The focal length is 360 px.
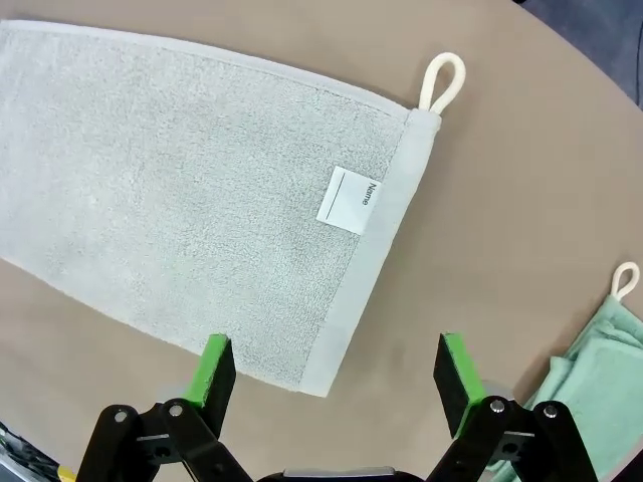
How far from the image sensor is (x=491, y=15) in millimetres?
163

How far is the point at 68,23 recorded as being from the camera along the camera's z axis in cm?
16.7

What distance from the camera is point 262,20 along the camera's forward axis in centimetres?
17.0

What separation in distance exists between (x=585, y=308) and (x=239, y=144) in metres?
0.258

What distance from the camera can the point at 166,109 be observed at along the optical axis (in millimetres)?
186

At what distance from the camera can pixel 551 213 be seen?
0.195 m

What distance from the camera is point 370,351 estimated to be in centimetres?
22.8

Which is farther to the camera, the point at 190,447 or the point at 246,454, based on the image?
the point at 246,454

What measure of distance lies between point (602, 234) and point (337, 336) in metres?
0.195

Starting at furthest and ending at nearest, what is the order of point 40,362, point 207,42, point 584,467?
point 40,362 > point 207,42 > point 584,467

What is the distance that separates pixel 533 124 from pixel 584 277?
0.371 feet

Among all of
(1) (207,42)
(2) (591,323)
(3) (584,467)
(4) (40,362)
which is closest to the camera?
(3) (584,467)

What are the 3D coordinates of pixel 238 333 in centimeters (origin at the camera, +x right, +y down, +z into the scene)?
(-5.5, 5.6, 22.7)

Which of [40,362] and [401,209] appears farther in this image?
[40,362]

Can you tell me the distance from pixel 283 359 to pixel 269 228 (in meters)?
0.089

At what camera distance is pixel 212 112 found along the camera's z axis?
186 mm

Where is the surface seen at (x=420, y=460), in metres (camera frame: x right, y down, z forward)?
(0.081, 0.178, 0.262)

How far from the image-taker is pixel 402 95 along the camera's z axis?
18.1cm

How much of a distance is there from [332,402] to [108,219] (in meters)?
0.197

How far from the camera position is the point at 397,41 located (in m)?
0.171

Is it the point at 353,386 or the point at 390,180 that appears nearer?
the point at 390,180

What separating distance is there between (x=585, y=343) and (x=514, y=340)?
57 mm

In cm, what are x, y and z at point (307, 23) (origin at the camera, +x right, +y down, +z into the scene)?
(-0.8, -12.0, 17.0)
